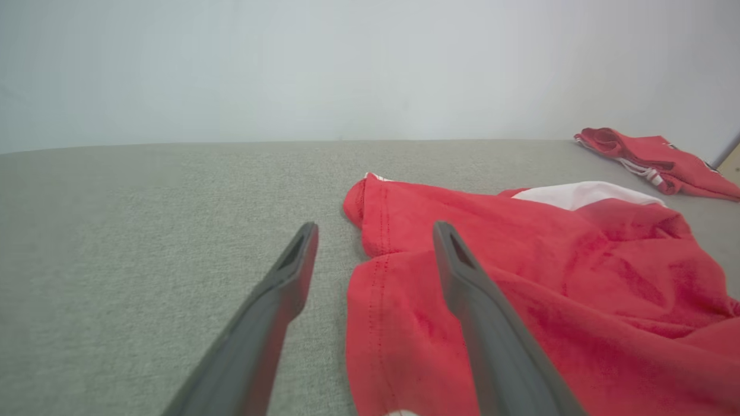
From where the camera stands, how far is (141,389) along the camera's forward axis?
128 millimetres

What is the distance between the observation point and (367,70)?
0.490m

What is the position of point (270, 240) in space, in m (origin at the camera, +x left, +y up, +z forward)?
(0.071, -0.024, 0.206)

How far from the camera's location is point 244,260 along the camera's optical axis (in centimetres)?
19.1

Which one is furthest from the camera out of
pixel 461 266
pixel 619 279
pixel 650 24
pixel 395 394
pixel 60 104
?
pixel 650 24

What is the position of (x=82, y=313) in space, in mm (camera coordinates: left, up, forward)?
(160, -59, 151)

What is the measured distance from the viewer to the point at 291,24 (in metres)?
0.423

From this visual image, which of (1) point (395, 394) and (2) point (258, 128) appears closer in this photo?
(1) point (395, 394)

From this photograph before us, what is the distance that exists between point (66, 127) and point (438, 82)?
599mm

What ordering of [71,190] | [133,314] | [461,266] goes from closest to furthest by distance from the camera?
[461,266] → [133,314] → [71,190]

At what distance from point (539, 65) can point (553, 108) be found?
0.387 feet

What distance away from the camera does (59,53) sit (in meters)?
0.364

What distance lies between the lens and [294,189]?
260 mm

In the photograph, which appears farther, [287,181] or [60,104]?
[60,104]

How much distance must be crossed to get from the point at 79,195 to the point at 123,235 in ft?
0.254

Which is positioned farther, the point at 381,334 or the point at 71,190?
the point at 71,190

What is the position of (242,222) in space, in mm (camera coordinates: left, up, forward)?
(96, -11, 218)

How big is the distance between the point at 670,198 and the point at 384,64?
0.448 meters

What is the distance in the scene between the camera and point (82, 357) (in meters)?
0.134

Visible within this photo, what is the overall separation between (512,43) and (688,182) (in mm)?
354

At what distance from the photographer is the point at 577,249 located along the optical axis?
20.8cm

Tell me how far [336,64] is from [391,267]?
413 mm

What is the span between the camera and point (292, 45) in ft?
1.437
